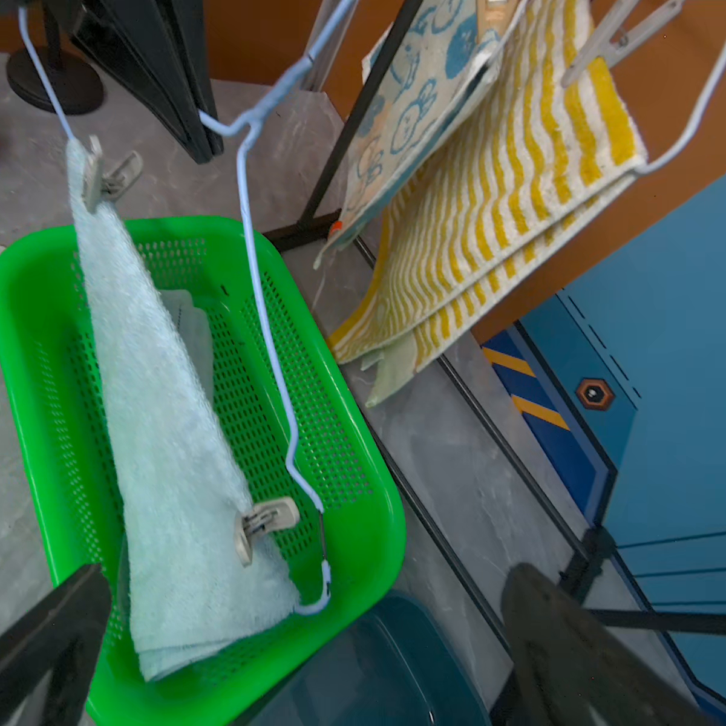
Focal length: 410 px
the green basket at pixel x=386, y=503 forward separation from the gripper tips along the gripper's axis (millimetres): 212
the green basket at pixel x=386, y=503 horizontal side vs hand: right
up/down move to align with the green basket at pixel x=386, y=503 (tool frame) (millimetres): down 189
